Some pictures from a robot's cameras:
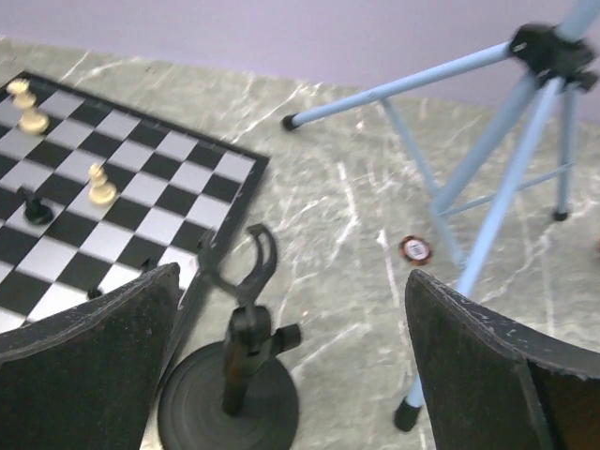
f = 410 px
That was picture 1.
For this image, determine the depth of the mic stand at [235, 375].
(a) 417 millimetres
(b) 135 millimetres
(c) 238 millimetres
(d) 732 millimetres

(c)

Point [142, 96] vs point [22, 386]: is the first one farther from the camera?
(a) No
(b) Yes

(b)

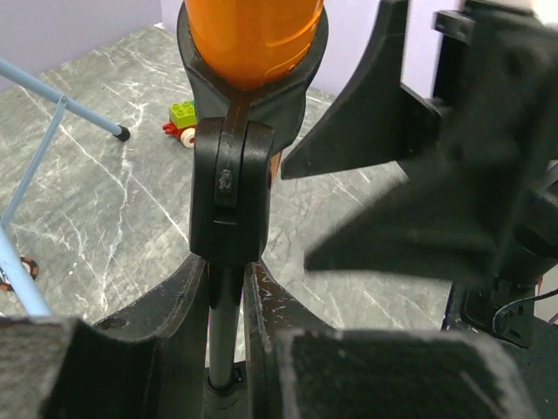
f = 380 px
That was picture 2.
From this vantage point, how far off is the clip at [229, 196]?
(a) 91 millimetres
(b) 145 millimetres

(a)

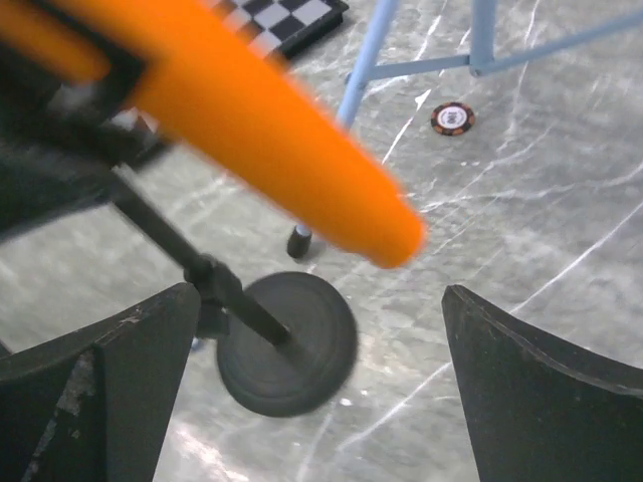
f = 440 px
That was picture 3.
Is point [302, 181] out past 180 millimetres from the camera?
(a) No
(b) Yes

(a)

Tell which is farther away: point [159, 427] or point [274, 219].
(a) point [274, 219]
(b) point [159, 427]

(a)

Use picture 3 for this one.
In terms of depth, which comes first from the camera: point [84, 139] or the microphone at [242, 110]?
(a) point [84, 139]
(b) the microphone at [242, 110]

(b)

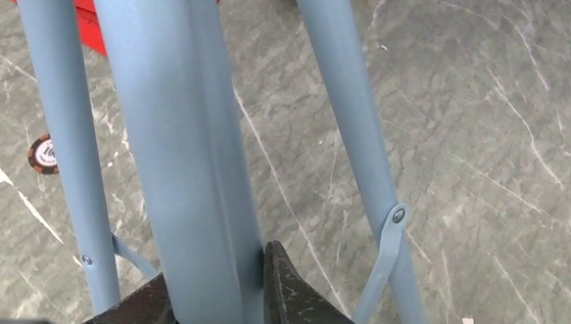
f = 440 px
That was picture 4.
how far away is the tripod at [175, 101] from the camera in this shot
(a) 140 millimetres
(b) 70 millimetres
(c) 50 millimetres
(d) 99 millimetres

(b)

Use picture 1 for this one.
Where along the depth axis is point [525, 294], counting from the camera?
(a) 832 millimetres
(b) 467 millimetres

(b)

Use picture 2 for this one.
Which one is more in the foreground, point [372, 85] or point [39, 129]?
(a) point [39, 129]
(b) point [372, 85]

(b)

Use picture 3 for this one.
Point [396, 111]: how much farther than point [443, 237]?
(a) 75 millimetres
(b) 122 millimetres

(a)

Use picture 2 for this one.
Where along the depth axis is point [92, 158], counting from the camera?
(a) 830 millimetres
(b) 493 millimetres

(b)

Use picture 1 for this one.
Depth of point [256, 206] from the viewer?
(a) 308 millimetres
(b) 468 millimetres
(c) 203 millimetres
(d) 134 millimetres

(b)

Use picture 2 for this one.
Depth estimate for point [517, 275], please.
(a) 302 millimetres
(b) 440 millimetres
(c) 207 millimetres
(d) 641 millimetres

(b)

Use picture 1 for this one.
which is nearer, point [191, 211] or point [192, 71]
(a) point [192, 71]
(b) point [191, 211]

(b)

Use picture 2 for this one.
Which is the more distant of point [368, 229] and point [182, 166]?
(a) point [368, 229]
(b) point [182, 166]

(b)

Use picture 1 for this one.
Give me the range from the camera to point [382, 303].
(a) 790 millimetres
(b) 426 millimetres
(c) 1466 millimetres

(b)

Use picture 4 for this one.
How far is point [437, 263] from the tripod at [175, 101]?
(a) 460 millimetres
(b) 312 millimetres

(b)

